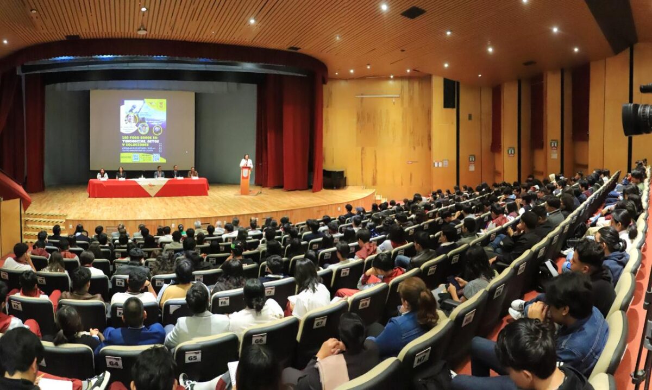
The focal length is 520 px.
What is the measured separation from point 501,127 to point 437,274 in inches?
545

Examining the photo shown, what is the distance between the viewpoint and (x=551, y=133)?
14.5m

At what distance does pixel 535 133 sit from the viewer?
52.0ft

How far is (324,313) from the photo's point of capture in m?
2.98

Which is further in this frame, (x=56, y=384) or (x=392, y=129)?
(x=392, y=129)

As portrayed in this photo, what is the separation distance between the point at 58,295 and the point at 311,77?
12518 mm

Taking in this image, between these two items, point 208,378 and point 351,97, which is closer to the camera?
point 208,378

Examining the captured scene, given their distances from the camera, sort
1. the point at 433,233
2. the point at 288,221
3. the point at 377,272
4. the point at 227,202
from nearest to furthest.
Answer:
the point at 377,272 → the point at 433,233 → the point at 288,221 → the point at 227,202

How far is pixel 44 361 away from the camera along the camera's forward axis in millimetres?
2635

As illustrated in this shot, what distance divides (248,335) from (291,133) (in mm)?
13376

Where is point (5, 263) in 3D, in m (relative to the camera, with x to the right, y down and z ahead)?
(-3.40, 0.72, 5.50)

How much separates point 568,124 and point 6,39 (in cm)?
1405

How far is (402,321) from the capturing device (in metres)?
2.65

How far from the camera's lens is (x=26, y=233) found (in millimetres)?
11086

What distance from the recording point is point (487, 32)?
10602mm

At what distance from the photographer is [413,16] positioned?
9.85m

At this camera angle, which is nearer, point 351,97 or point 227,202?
point 227,202

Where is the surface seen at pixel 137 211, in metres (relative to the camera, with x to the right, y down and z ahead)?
(-4.30, 0.37, 11.81)

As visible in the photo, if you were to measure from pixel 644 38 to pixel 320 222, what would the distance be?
833 cm

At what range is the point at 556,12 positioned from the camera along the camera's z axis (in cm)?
900

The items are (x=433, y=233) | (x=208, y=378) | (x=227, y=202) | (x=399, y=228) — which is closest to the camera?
(x=208, y=378)

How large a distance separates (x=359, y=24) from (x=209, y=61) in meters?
5.43

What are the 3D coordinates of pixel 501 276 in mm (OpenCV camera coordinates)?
(1078, 498, 3178)
